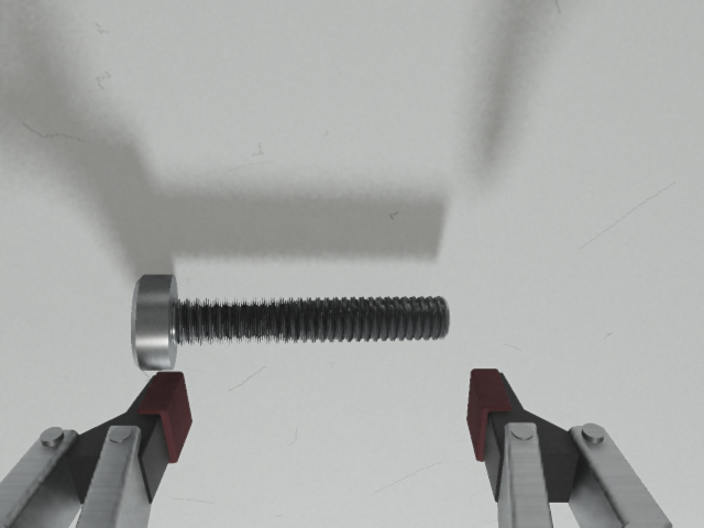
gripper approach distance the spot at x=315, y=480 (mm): 40
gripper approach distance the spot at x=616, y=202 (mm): 23
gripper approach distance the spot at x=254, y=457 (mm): 32
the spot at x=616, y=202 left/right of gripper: right
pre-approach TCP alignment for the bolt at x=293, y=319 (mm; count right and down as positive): [-8, -23]
